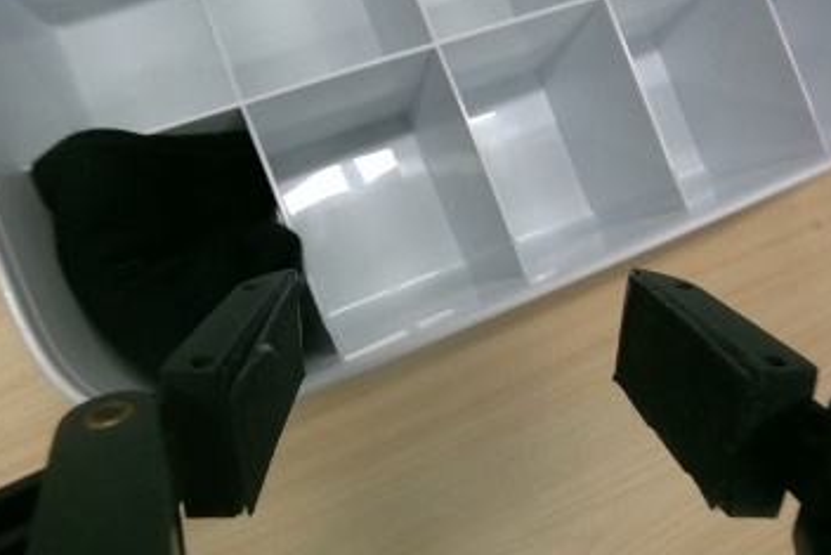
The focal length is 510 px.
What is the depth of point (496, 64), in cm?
19.4
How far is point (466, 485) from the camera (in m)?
0.206
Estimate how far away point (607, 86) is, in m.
0.181
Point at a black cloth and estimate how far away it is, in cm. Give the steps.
Position in the image: (159, 201)
Endpoints: (68, 276), (266, 182)
Size in the image = sqrt((266 - 68)^2 + (276 - 182)^2) = 219 px
Physical size: about 6.2 cm
Distance = focal length * physical size / size in the image = 510 * 6.2 / 219 = 14.4 cm
